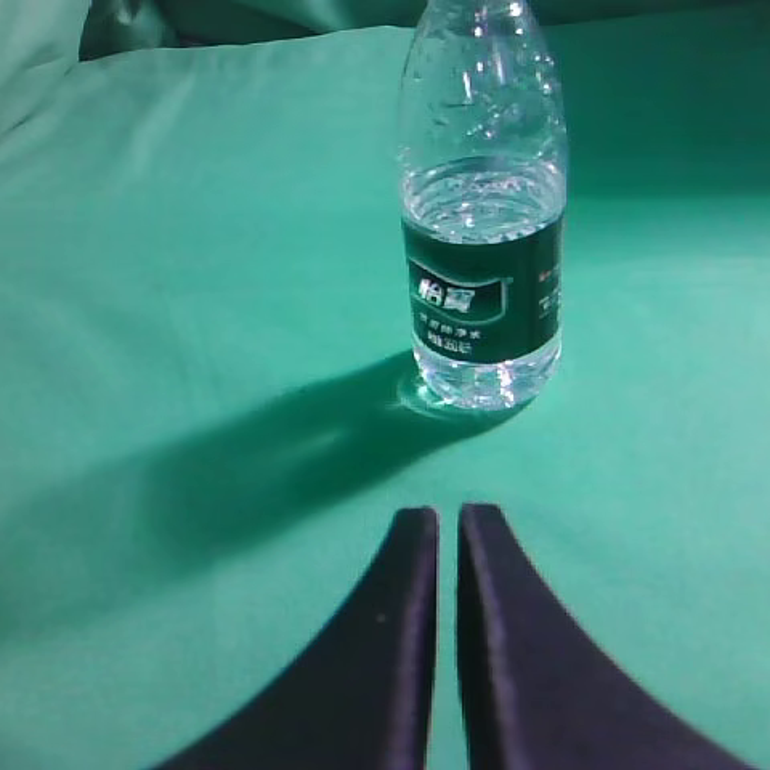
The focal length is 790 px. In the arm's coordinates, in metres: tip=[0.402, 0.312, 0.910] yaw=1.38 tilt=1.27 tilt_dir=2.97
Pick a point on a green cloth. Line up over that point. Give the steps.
Green cloth: pixel (133, 321)
Where the gripper would land: below the picture
Offset right in the picture ≈ -0.161 m
Offset up in the picture ≈ 0.241 m
Picture right, in the arm's axes = (cos(yaw), sin(yaw)) = (cos(1.38), sin(1.38)) = (0.190, 0.982)
Picture up, in the arm's axes = (-sin(yaw), cos(yaw)) = (-0.982, 0.190)
Move = offset right × picture right + offset up × picture up = -0.161 × (0.190, 0.982) + 0.241 × (-0.982, 0.190) = (-0.267, -0.112) m
Target = tip + move = (0.402, 0.312) + (-0.267, -0.112) = (0.135, 0.200) m
Length of the move = √((-0.267)² + (-0.112)²) = 0.290 m
Already lined up (within 0.02 m)? 0.290 ≥ 0.02, so no
